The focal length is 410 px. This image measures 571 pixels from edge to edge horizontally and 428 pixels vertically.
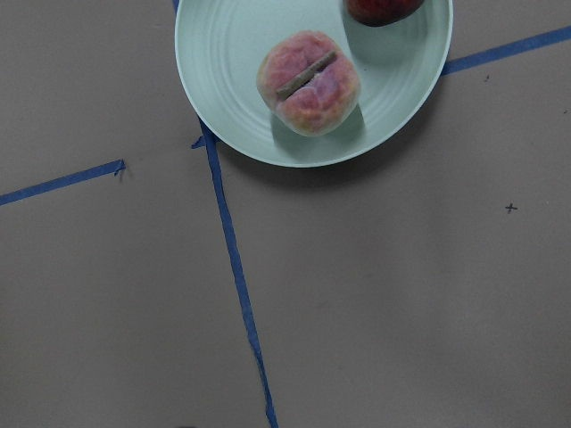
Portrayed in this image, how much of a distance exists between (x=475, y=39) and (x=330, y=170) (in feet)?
0.519

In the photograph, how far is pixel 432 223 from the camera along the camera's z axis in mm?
346

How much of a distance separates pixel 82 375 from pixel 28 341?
0.233 ft

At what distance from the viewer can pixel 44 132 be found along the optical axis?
41.9 centimetres

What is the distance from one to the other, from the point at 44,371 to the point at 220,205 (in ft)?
0.847

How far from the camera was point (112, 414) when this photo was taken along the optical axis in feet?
1.340

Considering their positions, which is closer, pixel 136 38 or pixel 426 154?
pixel 426 154

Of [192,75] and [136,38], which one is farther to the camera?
[136,38]

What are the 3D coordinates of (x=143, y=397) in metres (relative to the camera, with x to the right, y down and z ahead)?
(-0.140, 0.180, 0.401)

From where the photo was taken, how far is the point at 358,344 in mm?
360

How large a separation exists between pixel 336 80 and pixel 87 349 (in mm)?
351

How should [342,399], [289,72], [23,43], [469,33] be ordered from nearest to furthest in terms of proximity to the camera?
[289,72], [469,33], [342,399], [23,43]

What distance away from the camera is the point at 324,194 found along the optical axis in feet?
1.193

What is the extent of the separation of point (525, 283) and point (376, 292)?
118 millimetres

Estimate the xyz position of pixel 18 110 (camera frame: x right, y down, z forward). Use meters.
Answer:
(-0.278, -0.106, 0.425)

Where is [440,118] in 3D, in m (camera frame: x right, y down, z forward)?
(0.128, -0.079, 0.344)

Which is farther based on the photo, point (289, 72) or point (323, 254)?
point (323, 254)

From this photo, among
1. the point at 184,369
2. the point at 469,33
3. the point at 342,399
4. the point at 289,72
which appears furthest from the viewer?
the point at 184,369

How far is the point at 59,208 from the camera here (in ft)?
1.369

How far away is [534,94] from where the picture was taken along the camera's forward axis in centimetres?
32.9

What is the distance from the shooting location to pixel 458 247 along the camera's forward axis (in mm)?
342

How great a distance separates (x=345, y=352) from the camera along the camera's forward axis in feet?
1.188

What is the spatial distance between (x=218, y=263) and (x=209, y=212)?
4.8cm
